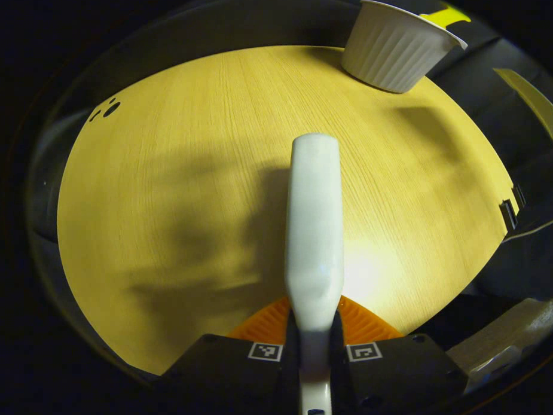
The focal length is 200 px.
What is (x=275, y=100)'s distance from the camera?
0.236 metres

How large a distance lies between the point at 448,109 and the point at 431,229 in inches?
15.95

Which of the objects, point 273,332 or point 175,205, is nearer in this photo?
point 273,332

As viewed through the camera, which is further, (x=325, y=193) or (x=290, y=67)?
(x=290, y=67)

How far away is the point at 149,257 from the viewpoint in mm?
179

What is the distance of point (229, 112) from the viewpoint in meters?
0.228

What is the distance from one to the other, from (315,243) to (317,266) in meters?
0.015

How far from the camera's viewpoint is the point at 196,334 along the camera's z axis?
0.160 m

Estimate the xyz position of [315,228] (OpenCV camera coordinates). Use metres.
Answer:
(0.023, 0.014, 0.108)

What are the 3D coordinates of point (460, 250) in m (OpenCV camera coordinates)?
(0.275, 0.075, 0.184)

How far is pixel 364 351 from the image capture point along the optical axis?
0.180 feet

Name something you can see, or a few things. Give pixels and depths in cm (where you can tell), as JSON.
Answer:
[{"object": "small white broom", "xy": [314, 230], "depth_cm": 10.8}, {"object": "thin white cable", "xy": [551, 222]}, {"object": "yellow wooden desktop", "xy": [167, 170], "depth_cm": 20.5}]

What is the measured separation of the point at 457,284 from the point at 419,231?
0.137 metres

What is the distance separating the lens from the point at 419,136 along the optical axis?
0.232 metres

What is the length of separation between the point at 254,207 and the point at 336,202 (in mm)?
103

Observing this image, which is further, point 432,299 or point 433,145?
point 433,145

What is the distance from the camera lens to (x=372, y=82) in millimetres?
259

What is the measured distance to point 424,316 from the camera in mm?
161
